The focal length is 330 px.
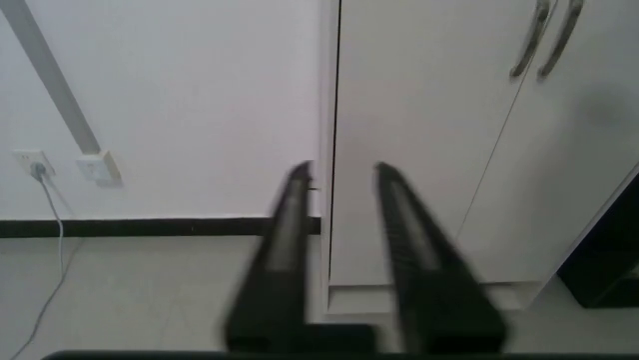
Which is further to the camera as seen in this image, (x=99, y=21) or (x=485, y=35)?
(x=99, y=21)

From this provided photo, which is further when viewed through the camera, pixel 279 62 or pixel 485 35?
pixel 279 62

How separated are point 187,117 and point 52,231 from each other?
0.48 meters

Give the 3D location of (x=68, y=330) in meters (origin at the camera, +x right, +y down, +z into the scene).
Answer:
(-0.492, 0.289, 0.628)

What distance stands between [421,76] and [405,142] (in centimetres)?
8.2

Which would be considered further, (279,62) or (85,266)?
(85,266)

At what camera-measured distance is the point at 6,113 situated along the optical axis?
58.7cm

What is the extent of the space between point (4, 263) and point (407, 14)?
965 mm

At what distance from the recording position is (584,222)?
502 mm

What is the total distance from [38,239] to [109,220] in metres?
0.19

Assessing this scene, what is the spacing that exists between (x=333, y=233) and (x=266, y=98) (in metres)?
0.28

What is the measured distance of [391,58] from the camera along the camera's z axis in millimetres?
329

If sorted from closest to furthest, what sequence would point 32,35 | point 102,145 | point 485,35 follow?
point 485,35 < point 32,35 < point 102,145

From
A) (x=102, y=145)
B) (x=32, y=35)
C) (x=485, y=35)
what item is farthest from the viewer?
(x=102, y=145)

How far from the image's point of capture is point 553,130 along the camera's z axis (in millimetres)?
395

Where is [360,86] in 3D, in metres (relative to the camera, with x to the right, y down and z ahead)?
(0.046, -0.105, 0.345)

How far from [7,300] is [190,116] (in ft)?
1.83

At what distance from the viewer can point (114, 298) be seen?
2.212 feet

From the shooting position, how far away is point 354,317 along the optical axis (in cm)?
64.9

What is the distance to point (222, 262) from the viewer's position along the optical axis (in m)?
0.74

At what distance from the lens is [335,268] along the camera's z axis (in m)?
0.55

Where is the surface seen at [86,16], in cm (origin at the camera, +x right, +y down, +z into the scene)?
(-36.2, -26.2, 49.7)

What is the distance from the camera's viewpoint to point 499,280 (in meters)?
0.60
